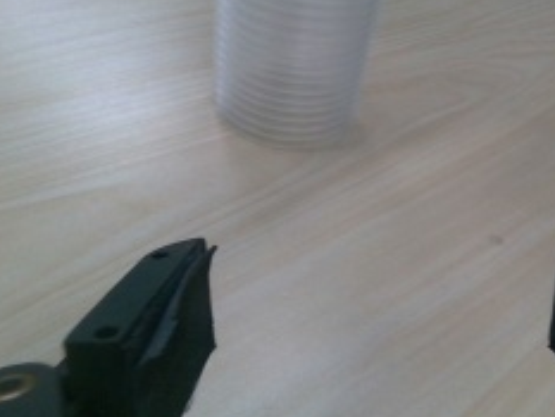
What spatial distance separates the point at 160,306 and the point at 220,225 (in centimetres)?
13.1

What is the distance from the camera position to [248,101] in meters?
0.236

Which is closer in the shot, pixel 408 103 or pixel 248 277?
pixel 248 277

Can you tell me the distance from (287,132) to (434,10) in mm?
213

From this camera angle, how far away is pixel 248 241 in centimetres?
20.4

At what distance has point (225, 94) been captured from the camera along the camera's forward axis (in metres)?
0.244

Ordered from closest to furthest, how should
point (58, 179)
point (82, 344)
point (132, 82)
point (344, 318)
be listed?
1. point (82, 344)
2. point (344, 318)
3. point (58, 179)
4. point (132, 82)

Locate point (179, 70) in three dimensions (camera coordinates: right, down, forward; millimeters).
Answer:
(-50, -72, 281)

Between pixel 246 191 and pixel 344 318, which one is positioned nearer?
pixel 344 318

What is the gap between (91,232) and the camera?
199 mm

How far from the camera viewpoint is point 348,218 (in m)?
0.220

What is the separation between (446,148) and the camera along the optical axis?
0.263 m

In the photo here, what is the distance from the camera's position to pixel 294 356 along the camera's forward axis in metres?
0.172

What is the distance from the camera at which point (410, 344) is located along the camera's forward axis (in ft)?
0.587

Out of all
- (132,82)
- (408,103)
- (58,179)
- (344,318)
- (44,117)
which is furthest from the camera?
(408,103)

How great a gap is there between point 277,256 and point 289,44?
8.6 centimetres

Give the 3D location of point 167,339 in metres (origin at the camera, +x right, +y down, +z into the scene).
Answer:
(-0.016, 0.019, 0.076)

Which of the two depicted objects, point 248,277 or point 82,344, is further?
point 248,277

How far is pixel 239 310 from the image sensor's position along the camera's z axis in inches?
7.17

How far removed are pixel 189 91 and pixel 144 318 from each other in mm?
210

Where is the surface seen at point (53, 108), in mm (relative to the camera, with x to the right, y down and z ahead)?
(-100, -45, 246)

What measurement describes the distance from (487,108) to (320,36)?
0.449 ft

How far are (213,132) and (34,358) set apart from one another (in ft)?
0.413
